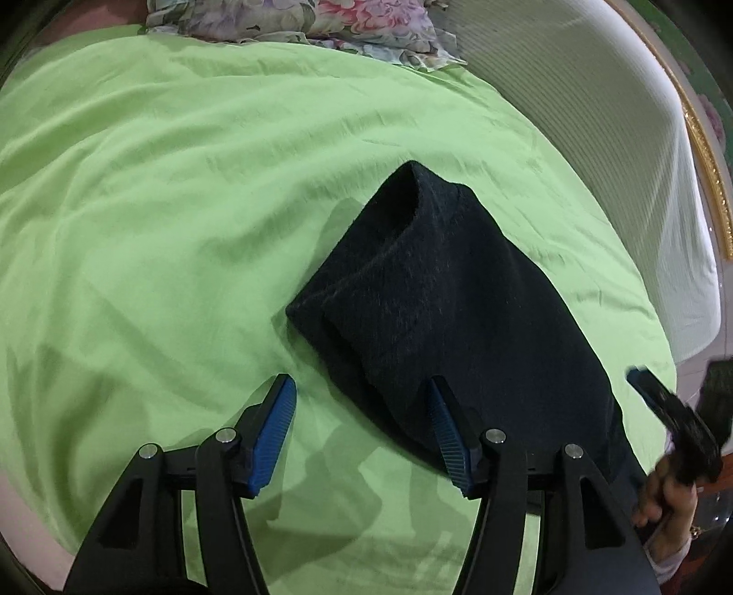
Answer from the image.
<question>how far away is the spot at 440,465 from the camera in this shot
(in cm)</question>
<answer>13.9</answer>
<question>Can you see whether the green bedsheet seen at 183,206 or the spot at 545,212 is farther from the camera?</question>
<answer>spot at 545,212</answer>
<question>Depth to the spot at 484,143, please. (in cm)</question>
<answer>29.7</answer>
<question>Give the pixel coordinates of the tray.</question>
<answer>Not in view.</answer>
